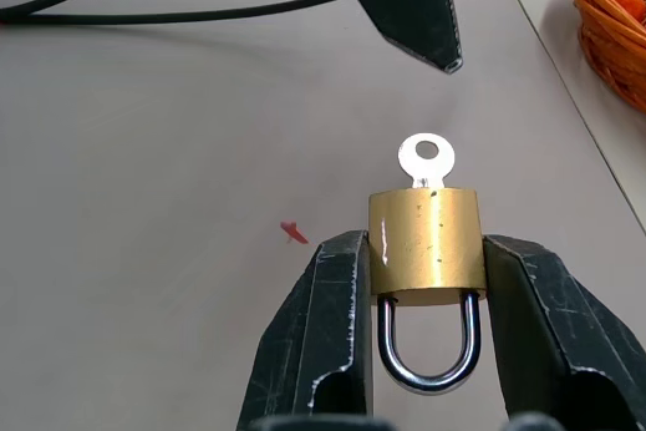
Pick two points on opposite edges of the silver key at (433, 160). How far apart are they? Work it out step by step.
Actual size: about 1.3 cm
Edges: (398, 160), (454, 160)
Apparent size = 454 - 398 = 56 px
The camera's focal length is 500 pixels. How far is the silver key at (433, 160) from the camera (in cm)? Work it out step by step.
Depth = focal length * actual size / apparent size = 500 * 1.3 / 56 = 11.6 cm
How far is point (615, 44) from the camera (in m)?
0.348
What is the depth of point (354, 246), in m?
0.095
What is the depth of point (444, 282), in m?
0.095
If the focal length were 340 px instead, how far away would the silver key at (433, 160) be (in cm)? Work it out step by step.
Depth = focal length * actual size / apparent size = 340 * 1.3 / 56 = 7.9 cm
